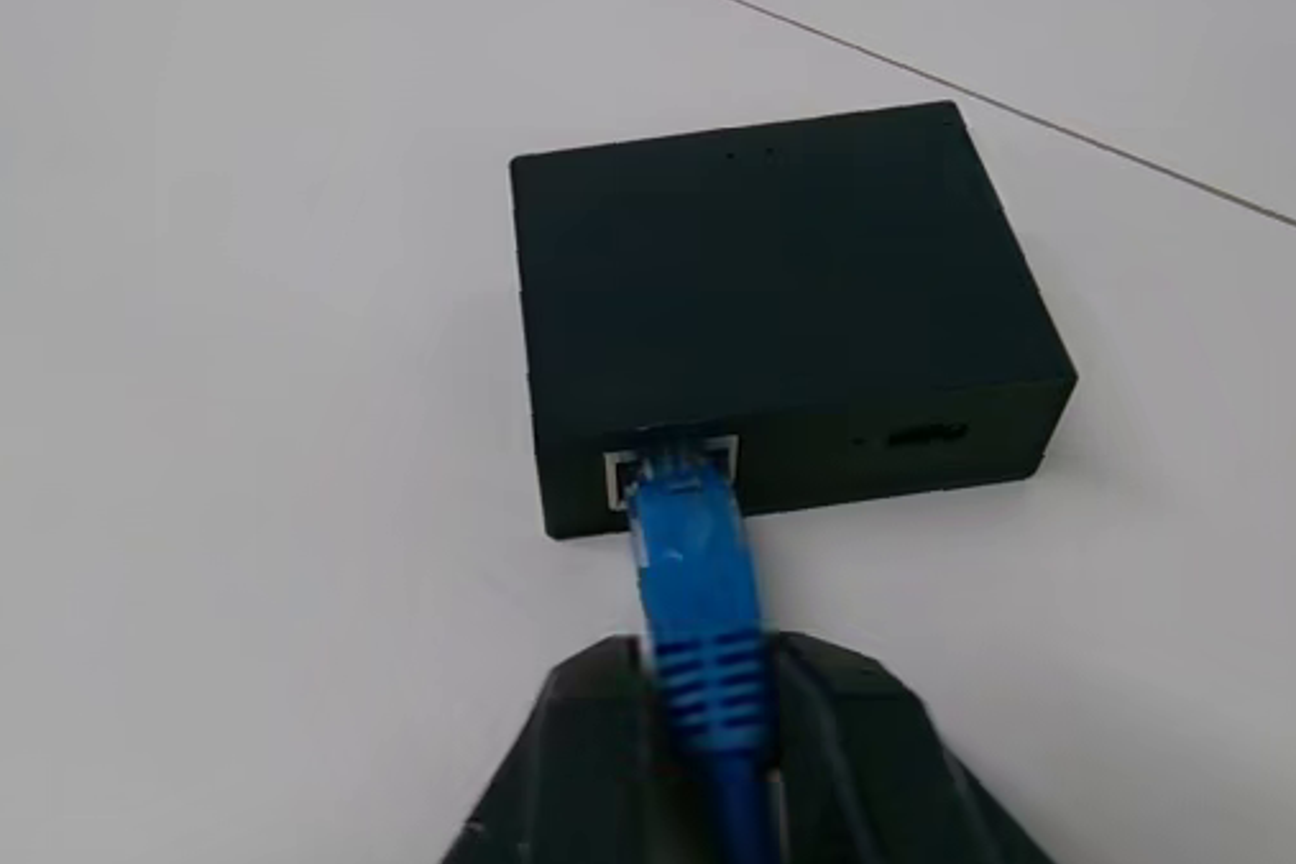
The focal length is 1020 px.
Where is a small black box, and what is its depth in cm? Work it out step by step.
Pixel: (806, 295)
Opposite edges: (528, 348), (1032, 284)
Apparent size = sqrt((1032 - 528)^2 + (348 - 284)^2) = 508 px
True size: about 5.4 cm
Distance = focal length * true size / apparent size = 1020 * 5.4 / 508 = 10.8 cm
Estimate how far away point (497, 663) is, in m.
0.11
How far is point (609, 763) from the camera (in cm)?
7.1
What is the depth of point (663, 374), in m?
0.10
